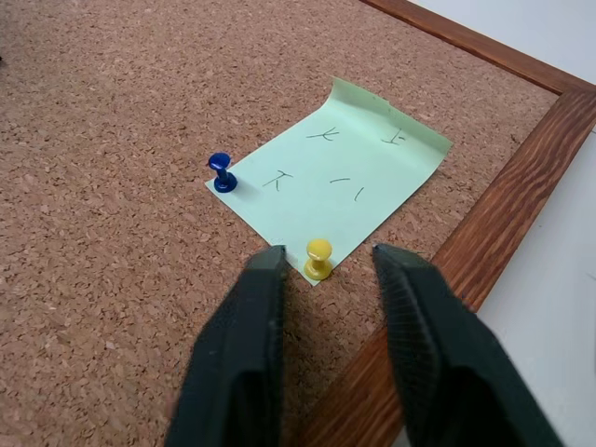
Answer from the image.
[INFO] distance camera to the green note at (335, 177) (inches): 5
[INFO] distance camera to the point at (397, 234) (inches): 5
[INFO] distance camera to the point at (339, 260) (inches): 4
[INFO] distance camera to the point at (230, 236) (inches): 4
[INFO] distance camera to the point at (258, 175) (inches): 5
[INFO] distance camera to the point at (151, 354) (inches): 4
